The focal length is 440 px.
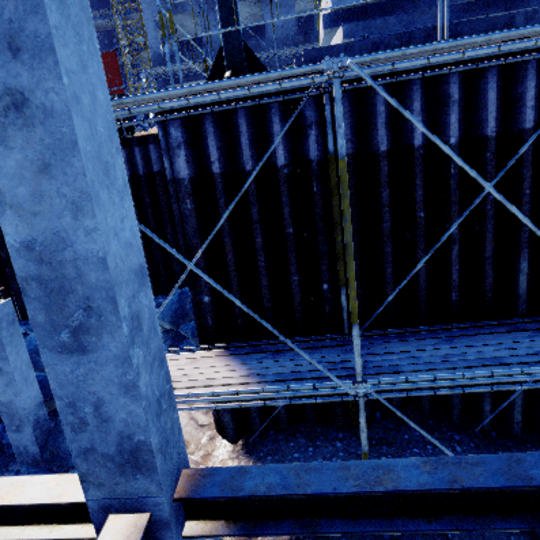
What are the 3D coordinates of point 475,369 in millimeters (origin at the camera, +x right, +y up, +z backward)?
(2712, -1329, -5928)

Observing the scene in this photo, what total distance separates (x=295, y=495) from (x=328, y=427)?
4.99 metres

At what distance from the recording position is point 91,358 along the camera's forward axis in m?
2.74

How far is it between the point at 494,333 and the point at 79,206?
21.1ft

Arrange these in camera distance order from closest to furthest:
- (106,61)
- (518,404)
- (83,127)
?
1. (83,127)
2. (518,404)
3. (106,61)

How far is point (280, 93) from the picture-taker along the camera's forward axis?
21.2 ft

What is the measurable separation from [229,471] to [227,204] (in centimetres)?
440

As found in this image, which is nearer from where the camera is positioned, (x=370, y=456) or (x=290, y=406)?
(x=370, y=456)

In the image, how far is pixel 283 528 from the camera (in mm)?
3265

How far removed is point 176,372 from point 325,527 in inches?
160

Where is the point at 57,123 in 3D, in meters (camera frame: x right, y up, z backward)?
(-1.17, 0.80, -2.35)

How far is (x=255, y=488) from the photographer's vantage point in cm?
320

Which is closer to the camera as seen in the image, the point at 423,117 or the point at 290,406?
the point at 423,117

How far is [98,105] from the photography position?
8.81ft

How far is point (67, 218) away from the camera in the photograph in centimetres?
249

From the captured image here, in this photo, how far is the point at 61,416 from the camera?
288 centimetres

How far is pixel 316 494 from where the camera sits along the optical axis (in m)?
3.10

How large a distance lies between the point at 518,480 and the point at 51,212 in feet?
11.5

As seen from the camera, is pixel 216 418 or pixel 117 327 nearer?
pixel 117 327

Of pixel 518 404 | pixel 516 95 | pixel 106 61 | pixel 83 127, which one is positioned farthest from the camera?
pixel 106 61

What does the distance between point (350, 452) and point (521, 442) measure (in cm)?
301

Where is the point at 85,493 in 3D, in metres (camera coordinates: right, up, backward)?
(-1.35, -1.63, -3.06)

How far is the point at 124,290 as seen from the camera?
2751 mm
